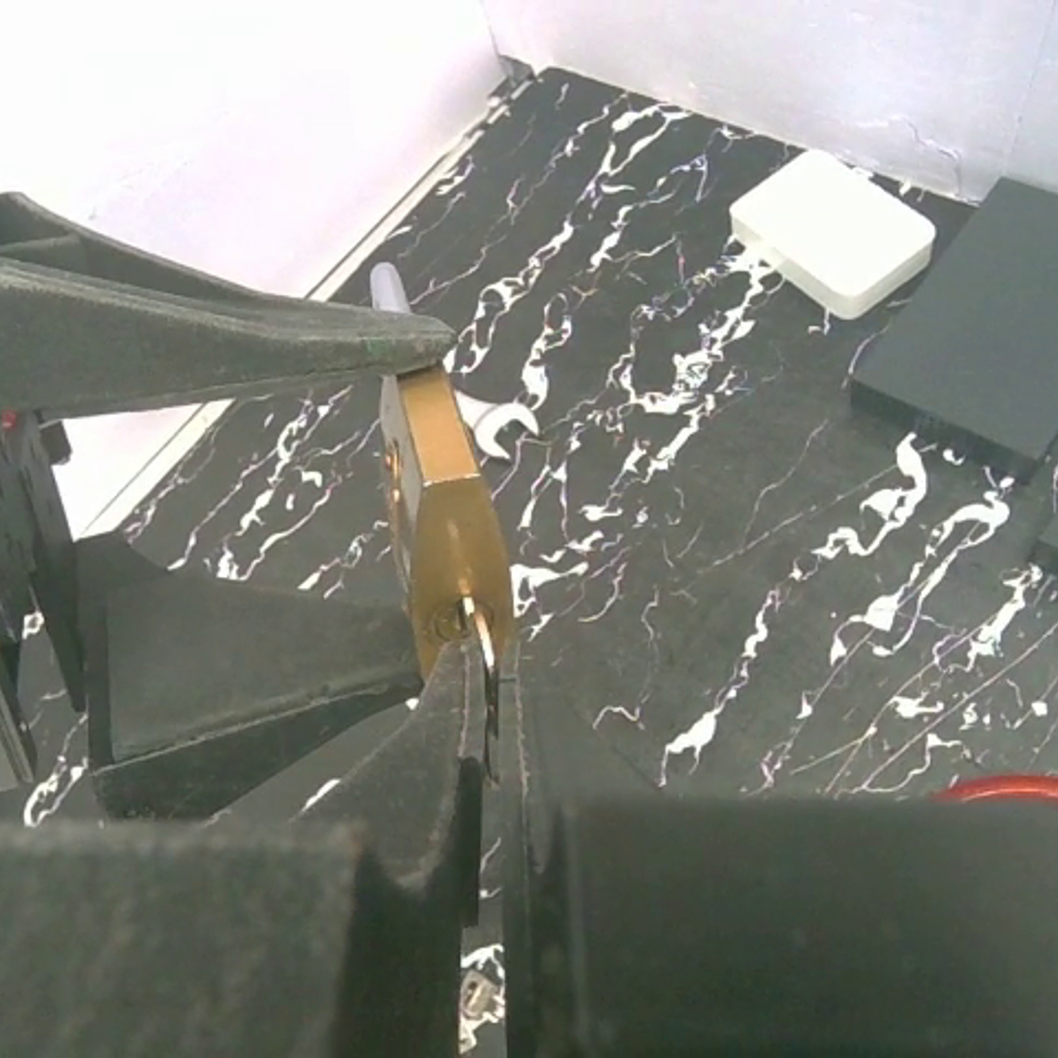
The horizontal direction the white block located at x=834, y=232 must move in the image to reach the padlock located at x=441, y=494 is left.
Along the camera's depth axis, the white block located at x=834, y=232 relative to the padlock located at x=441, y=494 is farther.
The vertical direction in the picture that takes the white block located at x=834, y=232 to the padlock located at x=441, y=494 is down.
